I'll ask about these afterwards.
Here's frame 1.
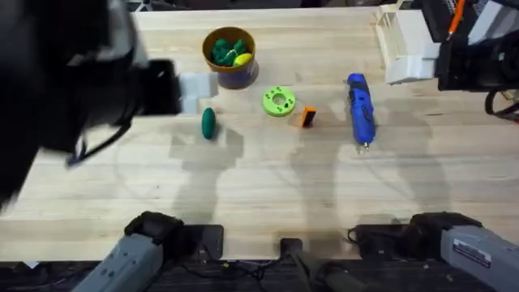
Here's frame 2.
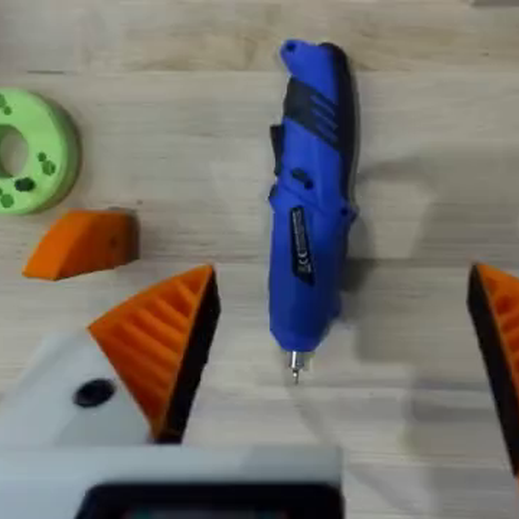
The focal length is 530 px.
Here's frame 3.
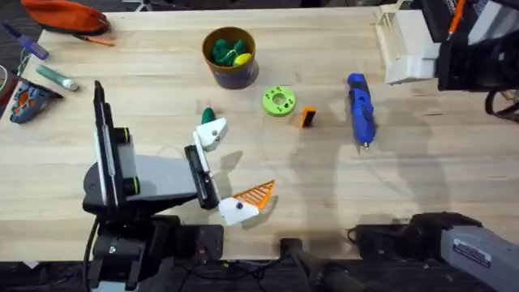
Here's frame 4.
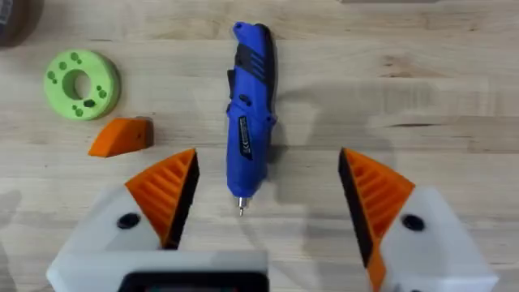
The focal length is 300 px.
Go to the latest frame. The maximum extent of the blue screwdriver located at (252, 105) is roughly 20 cm.
